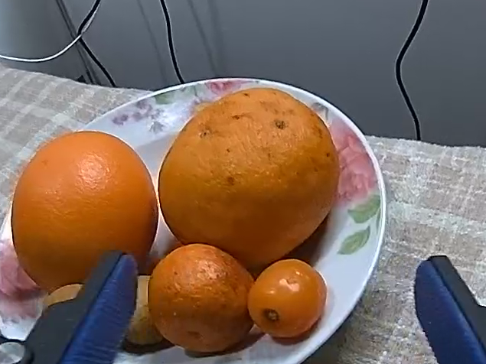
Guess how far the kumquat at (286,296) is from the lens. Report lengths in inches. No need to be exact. 5 inches.
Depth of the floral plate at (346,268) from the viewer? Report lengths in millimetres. 161 millimetres.
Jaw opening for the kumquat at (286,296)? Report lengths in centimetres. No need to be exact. 3 centimetres.
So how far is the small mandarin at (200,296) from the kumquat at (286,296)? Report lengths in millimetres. 27 millimetres.
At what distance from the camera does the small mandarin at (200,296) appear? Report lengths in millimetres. 142 millimetres.
